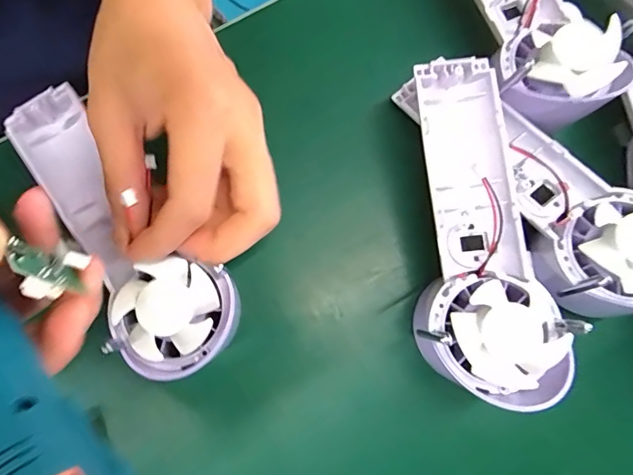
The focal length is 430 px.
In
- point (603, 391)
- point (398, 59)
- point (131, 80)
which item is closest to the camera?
point (131, 80)

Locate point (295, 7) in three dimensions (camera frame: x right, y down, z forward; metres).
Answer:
(-0.022, -0.217, 0.403)

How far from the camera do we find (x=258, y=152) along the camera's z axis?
7.45 inches

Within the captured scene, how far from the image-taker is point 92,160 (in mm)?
242

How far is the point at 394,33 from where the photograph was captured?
355 mm

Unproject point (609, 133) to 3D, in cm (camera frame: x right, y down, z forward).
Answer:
(17.8, -6.4, 28.2)

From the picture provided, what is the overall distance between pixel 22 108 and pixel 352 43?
27.4 cm

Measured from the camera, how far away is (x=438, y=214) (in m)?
0.225

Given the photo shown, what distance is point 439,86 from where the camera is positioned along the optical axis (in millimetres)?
250

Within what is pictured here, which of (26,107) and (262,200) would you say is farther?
(26,107)

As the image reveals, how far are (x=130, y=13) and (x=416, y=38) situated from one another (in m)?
0.230

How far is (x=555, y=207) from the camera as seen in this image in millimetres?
250

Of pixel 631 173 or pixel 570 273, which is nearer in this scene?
pixel 570 273

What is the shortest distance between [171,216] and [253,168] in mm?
42

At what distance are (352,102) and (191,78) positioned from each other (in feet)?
0.869

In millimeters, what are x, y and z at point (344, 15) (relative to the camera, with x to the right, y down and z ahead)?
(23, -196, 381)

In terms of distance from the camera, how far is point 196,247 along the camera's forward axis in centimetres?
19.1

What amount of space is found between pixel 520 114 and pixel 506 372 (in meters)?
0.143

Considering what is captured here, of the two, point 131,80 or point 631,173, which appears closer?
point 131,80

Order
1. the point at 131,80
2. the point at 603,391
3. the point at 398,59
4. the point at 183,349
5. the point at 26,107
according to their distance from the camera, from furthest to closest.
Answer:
the point at 398,59 > the point at 603,391 > the point at 26,107 > the point at 183,349 > the point at 131,80

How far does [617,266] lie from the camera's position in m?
0.217

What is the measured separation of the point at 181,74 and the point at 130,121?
0.119ft

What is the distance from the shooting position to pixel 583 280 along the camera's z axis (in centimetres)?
22.5
